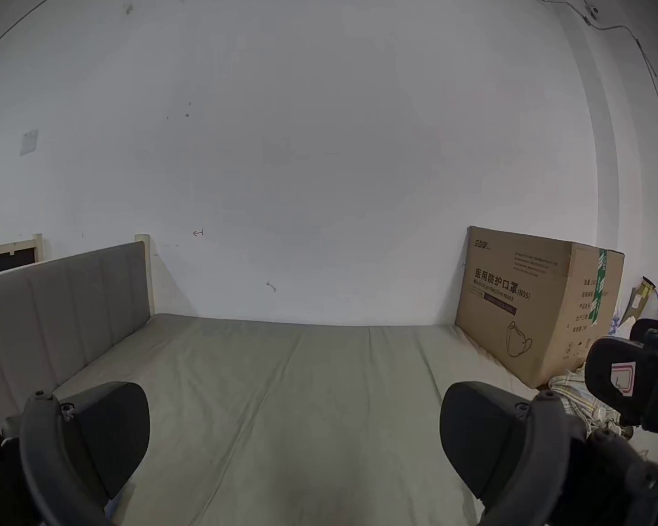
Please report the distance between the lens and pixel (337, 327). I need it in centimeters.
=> That's 112.4 centimeters.
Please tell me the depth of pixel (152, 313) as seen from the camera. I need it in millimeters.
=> It's roughly 1027 millimeters from the lens.
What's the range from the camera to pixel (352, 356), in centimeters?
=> The depth is 88.1 centimeters.
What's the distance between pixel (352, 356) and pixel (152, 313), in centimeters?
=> Approximately 93.7 centimeters.
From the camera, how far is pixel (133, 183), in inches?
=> 37.1 inches from the camera.
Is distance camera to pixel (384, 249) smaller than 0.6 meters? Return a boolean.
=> False
